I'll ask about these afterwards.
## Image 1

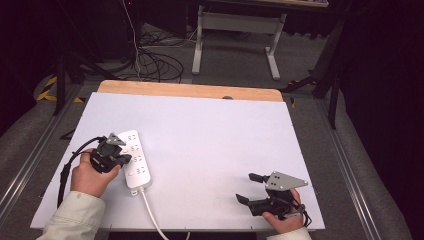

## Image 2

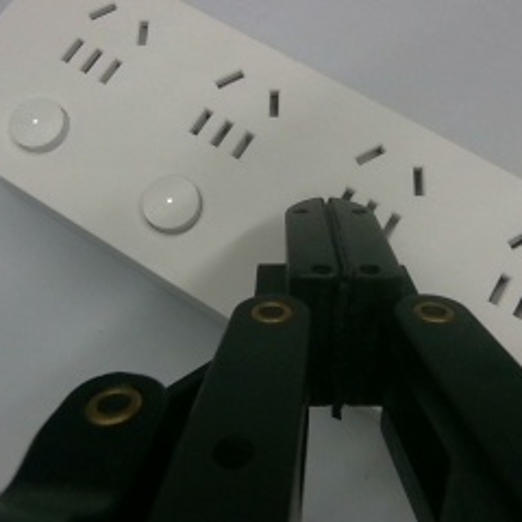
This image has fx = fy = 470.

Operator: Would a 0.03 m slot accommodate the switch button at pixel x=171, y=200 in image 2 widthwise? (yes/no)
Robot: Yes.
